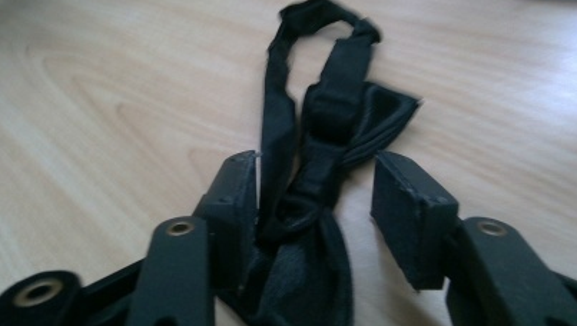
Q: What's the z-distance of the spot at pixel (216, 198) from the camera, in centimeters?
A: 7.2 cm.
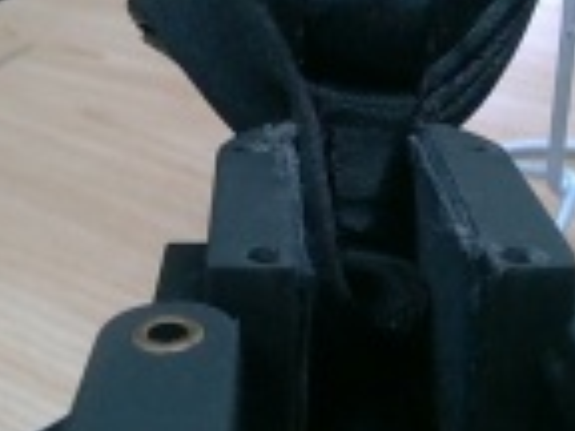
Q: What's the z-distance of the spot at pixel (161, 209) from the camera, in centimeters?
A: 36.5 cm.
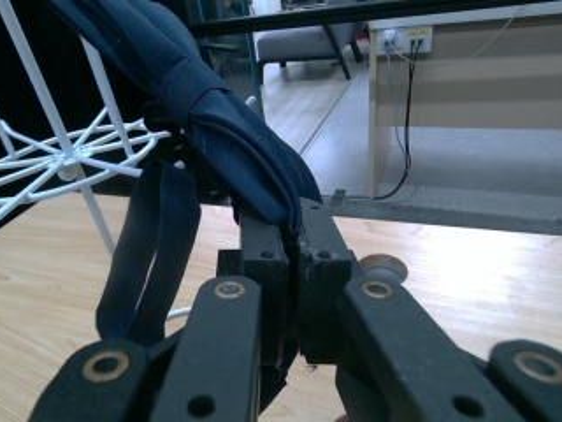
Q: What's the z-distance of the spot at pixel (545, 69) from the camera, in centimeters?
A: 117.4 cm.
